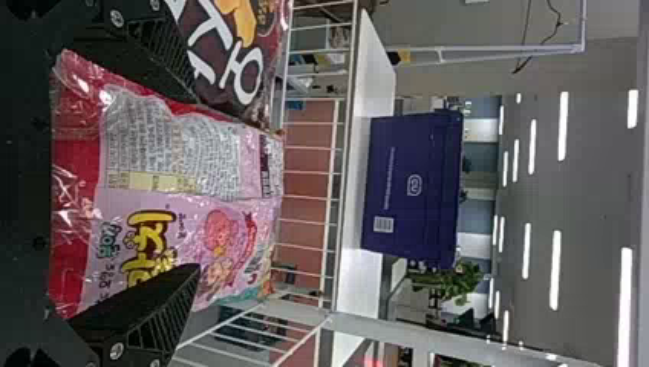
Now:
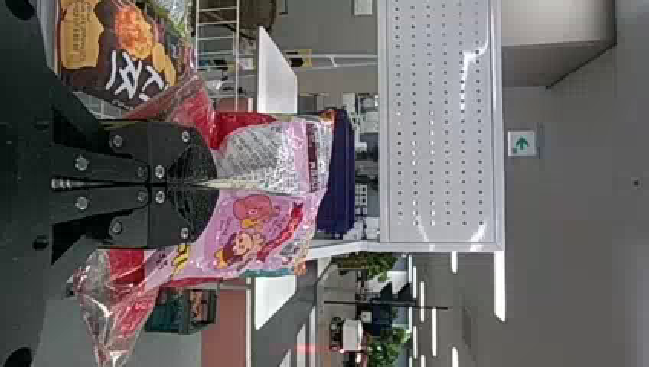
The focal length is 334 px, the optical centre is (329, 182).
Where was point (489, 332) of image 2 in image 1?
out of view
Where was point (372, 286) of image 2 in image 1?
[448, 308]
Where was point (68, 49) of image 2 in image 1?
out of view
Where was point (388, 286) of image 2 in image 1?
[469, 311]
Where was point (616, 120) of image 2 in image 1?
out of view
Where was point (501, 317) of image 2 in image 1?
out of view
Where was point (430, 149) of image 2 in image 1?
out of view
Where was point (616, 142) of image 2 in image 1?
out of view
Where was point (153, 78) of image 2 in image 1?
[213, 24]
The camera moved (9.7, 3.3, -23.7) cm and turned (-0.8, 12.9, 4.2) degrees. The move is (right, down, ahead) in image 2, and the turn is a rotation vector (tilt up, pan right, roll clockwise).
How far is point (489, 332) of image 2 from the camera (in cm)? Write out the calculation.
Match in image 1: out of view, so can't triangulate
Depth: about 410.1 cm
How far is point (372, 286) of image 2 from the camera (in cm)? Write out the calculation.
Match in image 1: (448, 308)
Lens distortion: small
Corrected for the turn = (448, 308) rotated by (0.8, -12.9, -4.2) degrees = (376, 290)
Shift in x = 376 - 372 = 4 px, too small to triangulate
Depth: about 803.3 cm
